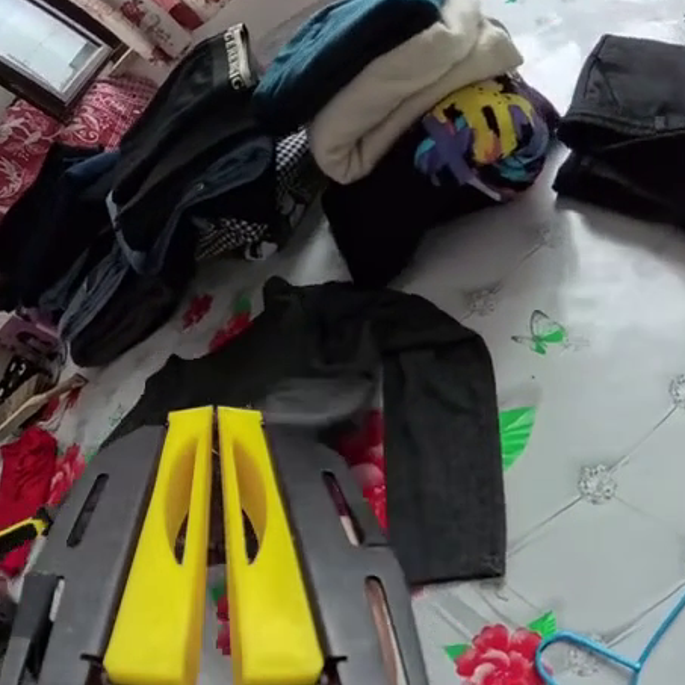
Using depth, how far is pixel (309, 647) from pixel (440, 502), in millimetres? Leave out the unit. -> 347
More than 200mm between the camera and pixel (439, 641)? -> Yes.
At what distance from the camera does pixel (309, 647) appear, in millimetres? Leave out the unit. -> 56
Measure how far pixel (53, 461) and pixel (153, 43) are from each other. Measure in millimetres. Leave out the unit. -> 1498
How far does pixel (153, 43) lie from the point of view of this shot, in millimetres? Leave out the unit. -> 1291
